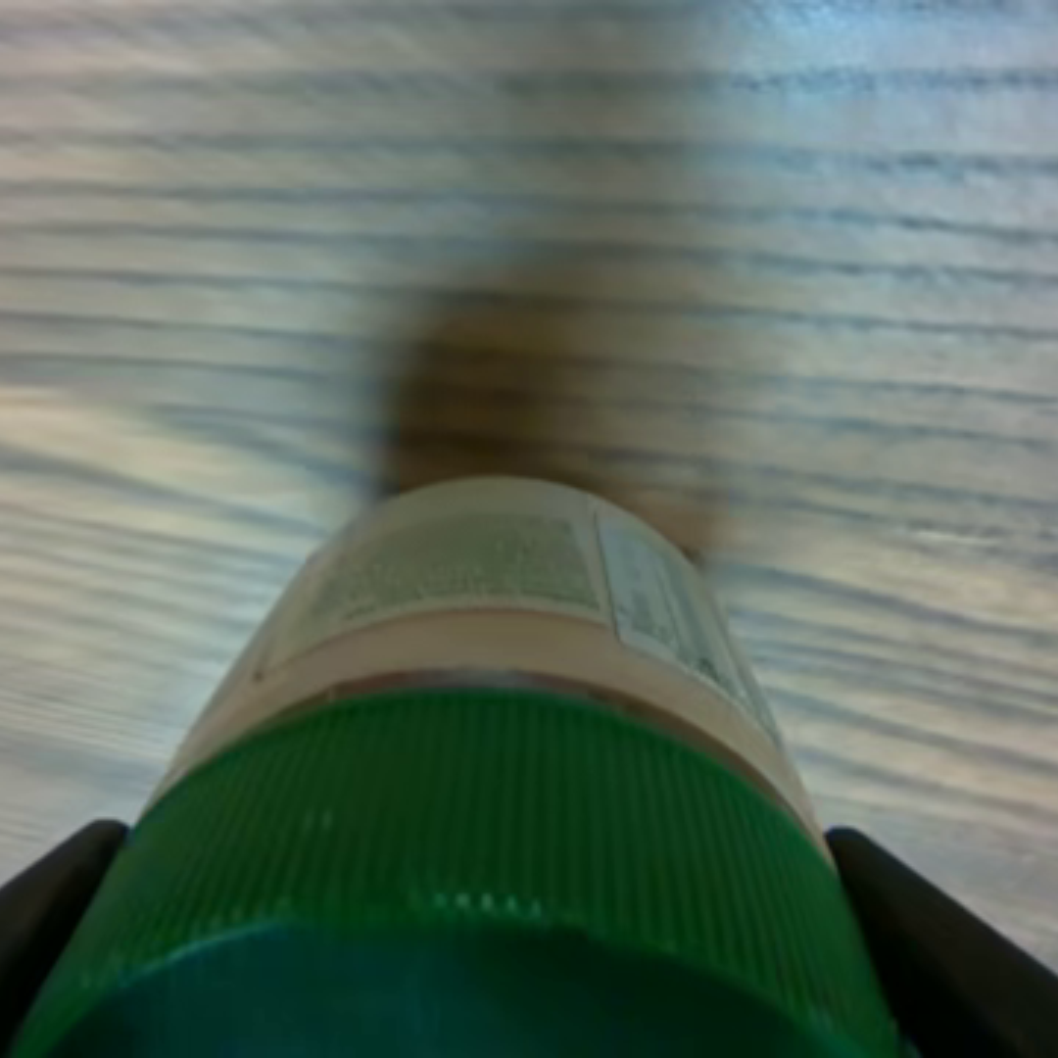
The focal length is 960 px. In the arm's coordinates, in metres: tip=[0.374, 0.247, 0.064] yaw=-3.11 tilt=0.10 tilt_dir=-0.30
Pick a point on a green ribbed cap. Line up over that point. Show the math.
Green ribbed cap: pixel (477, 812)
Spot straight below the gripper: (527, 570)
Offset right in the picture ≈ 0.002 m
Offset up in the picture ≈ 0.026 m (measured parallel to the ground, though from here the point appears below the landing spot)
Picture right, in the arm's axes = (cos(yaw), sin(yaw)) = (cos(-3.11), sin(-3.11)) = (-1.000, -0.032)
Picture up, in the arm's axes = (-sin(yaw), cos(yaw)) = (0.032, -1.000)
Move = offset right × picture right + offset up × picture up = 0.002 × (-1.000, -0.032) + 0.026 × (0.032, -1.000) = (-0.001, -0.026) m
Target = tip + move = (0.374, 0.247) + (-0.001, -0.026) = (0.373, 0.221) m
Length of the move = √((-0.001)² + (-0.026)²) = 0.026 m
Lined up before the move (within 0.02 m)? 0.026 ≥ 0.02, so no
